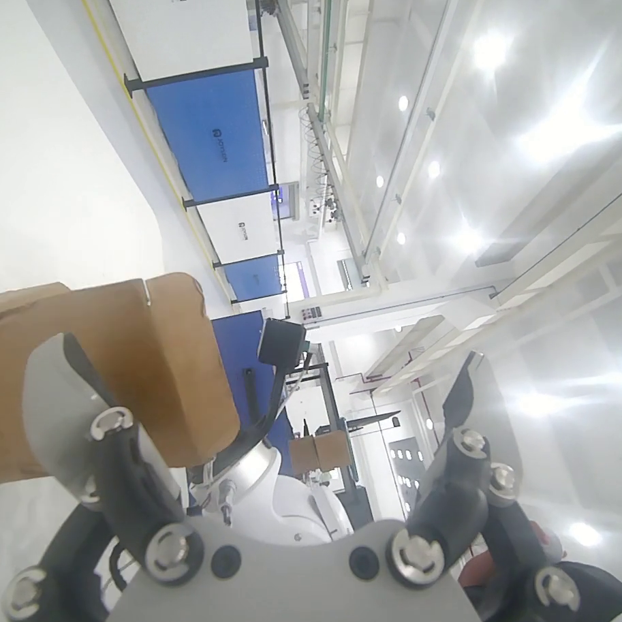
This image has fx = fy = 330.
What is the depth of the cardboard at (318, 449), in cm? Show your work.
Real size ≈ 8.5 cm
Edge pixels: (316, 436), (323, 471)
Size in the image = √((323 − 316)² + (471 − 436)²) = 36 px
Distance from the camera = focal length × real size / size in the image = 330 × 8.5 / 36 = 77.9 cm
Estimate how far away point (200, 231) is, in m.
4.265
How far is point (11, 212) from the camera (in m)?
0.267
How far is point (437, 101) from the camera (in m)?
4.137
